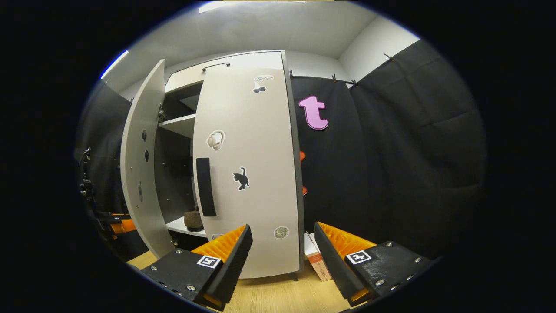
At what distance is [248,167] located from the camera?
0.293 meters

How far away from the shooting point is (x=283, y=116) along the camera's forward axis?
1.033ft

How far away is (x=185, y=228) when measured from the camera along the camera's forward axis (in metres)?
0.371

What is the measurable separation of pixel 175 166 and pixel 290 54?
1.722 metres

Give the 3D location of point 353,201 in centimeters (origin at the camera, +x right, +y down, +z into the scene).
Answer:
(49.5, 31.7, 79.6)

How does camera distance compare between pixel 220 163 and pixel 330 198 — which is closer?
pixel 220 163

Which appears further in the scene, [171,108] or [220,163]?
[171,108]

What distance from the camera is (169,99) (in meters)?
0.416

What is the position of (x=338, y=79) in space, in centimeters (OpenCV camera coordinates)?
(54.7, -83.4, 99.5)

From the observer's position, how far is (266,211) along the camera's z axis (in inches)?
11.67

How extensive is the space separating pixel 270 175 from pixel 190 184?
541mm

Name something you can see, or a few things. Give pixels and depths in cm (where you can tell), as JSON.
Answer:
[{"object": "small box", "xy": [316, 261]}, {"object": "cabinet", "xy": [186, 80], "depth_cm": 39.5}]

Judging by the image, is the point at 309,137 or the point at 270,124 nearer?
the point at 270,124

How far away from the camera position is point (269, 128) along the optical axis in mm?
307

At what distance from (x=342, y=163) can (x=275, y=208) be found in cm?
66.8

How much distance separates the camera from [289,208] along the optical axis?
1.007 ft

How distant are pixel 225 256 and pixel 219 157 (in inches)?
9.45

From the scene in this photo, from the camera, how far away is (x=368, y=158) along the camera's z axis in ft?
2.861
